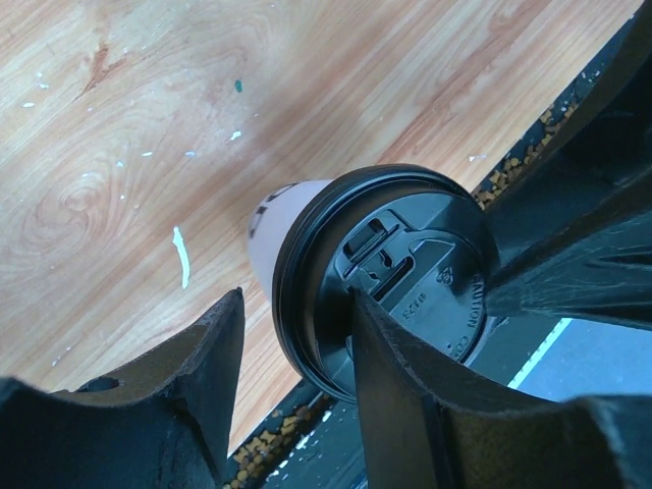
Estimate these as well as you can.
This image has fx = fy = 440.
Which of the surface at (502, 287) and the surface at (3, 362) is at the front, depth-wise?
A. the surface at (502, 287)
B. the surface at (3, 362)

A.

Estimate how far from the lens the surface at (576, 345) is.
A. 56.8 cm
B. 39.5 cm

B.

In this picture, how far from the camera is the surface at (279, 459)?
A. 13.9 cm
B. 20.0 cm
C. 28.9 cm
D. 9.6 cm

C.

